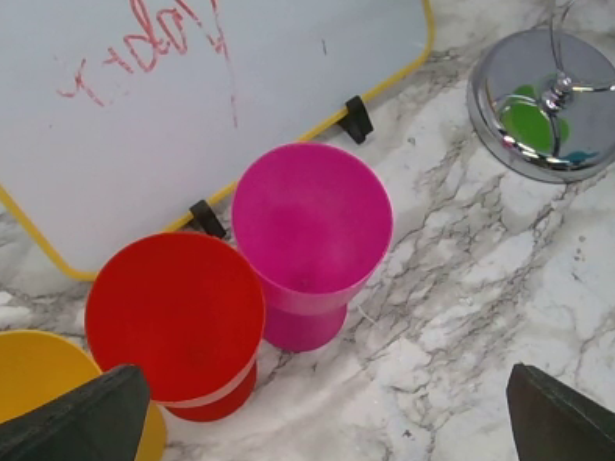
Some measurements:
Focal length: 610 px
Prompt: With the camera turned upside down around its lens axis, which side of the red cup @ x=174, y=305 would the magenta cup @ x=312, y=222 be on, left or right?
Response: Left.

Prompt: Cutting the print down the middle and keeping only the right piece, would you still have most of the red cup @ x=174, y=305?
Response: No.

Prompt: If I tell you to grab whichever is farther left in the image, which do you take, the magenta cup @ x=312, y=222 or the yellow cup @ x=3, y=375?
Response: The yellow cup.

